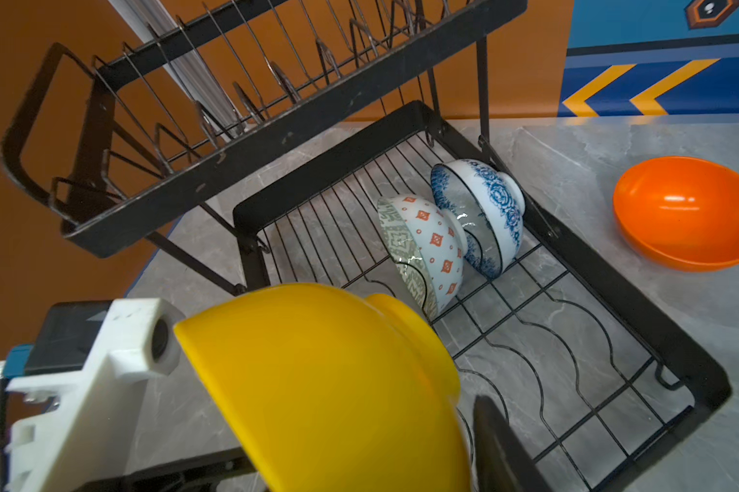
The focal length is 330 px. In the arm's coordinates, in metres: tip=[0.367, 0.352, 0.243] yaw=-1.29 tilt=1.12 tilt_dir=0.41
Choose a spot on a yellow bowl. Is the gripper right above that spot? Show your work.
Yellow bowl: pixel (330, 398)
Where the gripper would land: (403, 413)
Offset right in the image ≈ -0.010 m
Offset up in the image ≈ -0.001 m
Image right, in the arm's axes = (cos(yaw), sin(yaw)) = (cos(-1.29), sin(-1.29)) = (0.277, -0.961)
Image up, in the arm's axes = (-sin(yaw), cos(yaw)) = (0.961, 0.277)
Move = offset right × image right + offset up × image up = -0.010 × (0.277, -0.961) + (-0.001) × (0.961, 0.277) = (-0.004, 0.009) m
Goal = tip + move = (0.367, 0.352) + (-0.004, 0.009) = (0.363, 0.361) m
Length of the move = √((-0.004)² + 0.009²) = 0.010 m
Lined up (within 0.02 m)? 0.010 < 0.02, so yes
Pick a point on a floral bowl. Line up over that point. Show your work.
Floral bowl: pixel (487, 211)
Where the gripper would land: (403, 413)
Offset right in the image ≈ 0.040 m
Offset up in the image ≈ 0.151 m
Image right, in the arm's axes = (cos(yaw), sin(yaw)) = (cos(-1.29), sin(-1.29)) = (0.277, -0.961)
Image up, in the arm's axes = (-sin(yaw), cos(yaw)) = (0.961, 0.277)
Move = offset right × image right + offset up × image up = 0.040 × (0.277, -0.961) + 0.151 × (0.961, 0.277) = (0.156, 0.003) m
Goal = tip + move = (0.367, 0.352) + (0.156, 0.003) = (0.523, 0.355) m
Length of the move = √(0.156² + 0.003²) = 0.156 m
Lined up to begin with (within 0.02 m)? 0.156 ≥ 0.02, so no
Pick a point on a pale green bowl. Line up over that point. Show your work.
Pale green bowl: pixel (421, 247)
Where the gripper would land: (403, 413)
Offset right in the image ≈ -0.016 m, after correcting for the viewing angle (in raw pixels, the point is right of the landing spot)
Offset up in the image ≈ 0.125 m
Image right, in the arm's axes = (cos(yaw), sin(yaw)) = (cos(-1.29), sin(-1.29)) = (0.277, -0.961)
Image up, in the arm's axes = (-sin(yaw), cos(yaw)) = (0.961, 0.277)
Move = offset right × image right + offset up × image up = -0.016 × (0.277, -0.961) + 0.125 × (0.961, 0.277) = (0.116, 0.050) m
Goal = tip + move = (0.367, 0.352) + (0.116, 0.050) = (0.483, 0.402) m
Length of the move = √(0.116² + 0.050²) = 0.126 m
Lined up to begin with (within 0.02 m)? 0.126 ≥ 0.02, so no
